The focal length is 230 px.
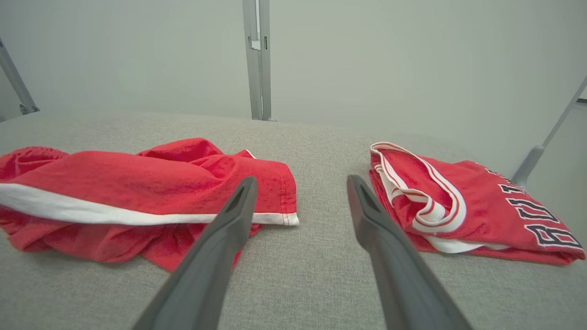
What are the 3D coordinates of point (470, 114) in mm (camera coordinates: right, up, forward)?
(565, 164, 719)

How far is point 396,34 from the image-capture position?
0.634 m

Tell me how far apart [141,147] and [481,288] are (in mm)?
467

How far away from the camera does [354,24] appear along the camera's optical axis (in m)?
0.636

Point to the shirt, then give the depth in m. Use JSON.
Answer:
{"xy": [482, 211], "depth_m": 0.236}

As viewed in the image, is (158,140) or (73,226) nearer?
(73,226)

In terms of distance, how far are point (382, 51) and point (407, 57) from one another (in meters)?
0.074

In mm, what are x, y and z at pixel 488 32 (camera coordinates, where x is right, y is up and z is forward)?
(528, 364, 595)

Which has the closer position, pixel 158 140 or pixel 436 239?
pixel 436 239

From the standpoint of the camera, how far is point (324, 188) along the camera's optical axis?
29.5 cm

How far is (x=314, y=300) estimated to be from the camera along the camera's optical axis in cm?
18.8

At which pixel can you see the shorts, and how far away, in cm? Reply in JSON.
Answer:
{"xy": [137, 183], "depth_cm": 19.0}

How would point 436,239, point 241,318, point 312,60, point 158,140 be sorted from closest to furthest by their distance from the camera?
1. point 241,318
2. point 436,239
3. point 158,140
4. point 312,60

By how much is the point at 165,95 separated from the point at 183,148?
697 mm

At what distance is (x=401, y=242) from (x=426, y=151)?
0.401 m

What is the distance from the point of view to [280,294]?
0.626 feet

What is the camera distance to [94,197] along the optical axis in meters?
0.181

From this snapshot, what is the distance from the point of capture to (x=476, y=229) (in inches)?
8.58

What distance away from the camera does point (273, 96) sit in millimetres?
789
